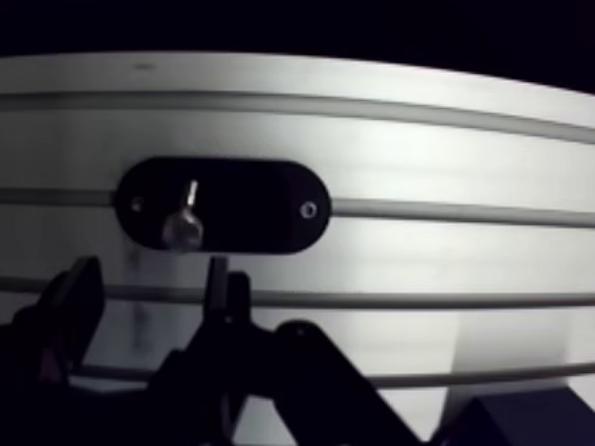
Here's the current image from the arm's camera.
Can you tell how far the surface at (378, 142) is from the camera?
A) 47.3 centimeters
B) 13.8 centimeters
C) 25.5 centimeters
C)
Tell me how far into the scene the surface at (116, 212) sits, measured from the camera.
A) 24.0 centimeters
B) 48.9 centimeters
A)
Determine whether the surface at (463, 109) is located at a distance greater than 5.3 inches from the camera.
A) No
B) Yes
B)
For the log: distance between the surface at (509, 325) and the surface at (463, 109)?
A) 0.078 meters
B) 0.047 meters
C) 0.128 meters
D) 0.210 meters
C)
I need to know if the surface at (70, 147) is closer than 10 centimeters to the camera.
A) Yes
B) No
B)
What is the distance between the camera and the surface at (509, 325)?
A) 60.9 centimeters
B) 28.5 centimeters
B)
